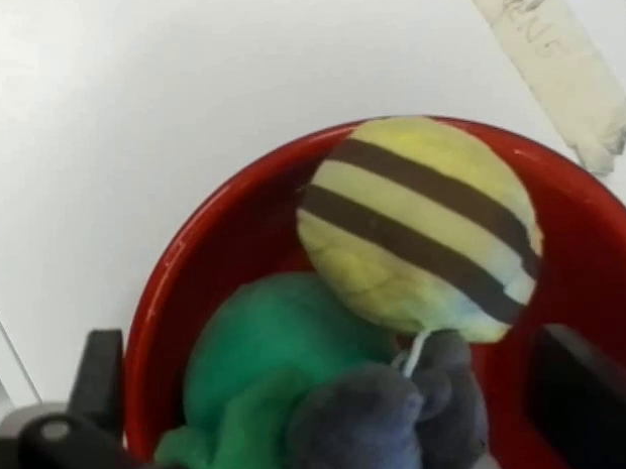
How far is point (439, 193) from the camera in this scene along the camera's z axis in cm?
17.0

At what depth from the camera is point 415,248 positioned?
0.548ft

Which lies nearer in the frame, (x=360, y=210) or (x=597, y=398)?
(x=597, y=398)

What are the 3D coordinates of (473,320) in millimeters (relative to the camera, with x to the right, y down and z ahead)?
(38, 21, 186)

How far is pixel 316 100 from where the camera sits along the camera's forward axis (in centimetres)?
25.5

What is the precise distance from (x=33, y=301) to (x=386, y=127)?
144 millimetres

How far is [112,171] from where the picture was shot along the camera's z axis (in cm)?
25.1

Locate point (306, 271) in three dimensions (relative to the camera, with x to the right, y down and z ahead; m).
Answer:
(-0.003, 0.013, 0.251)

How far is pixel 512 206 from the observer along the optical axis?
0.587ft

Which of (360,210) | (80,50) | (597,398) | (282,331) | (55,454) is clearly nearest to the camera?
(55,454)

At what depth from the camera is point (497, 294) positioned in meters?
0.181

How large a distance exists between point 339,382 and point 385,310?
0.020 metres

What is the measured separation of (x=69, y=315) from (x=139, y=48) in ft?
0.315

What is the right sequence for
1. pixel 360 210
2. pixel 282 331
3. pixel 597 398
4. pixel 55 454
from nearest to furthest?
pixel 55 454
pixel 597 398
pixel 360 210
pixel 282 331

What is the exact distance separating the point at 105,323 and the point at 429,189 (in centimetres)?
13.8

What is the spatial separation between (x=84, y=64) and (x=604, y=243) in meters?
0.169

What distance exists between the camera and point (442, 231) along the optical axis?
16.7 centimetres

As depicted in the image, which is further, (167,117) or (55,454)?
(167,117)

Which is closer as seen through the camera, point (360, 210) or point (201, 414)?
point (360, 210)

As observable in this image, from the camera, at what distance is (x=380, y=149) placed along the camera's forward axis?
0.577 ft

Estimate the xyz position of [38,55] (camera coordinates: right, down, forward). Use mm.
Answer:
(-92, -61, 243)

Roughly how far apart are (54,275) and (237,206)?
0.085m

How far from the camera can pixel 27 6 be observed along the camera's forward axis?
241 mm
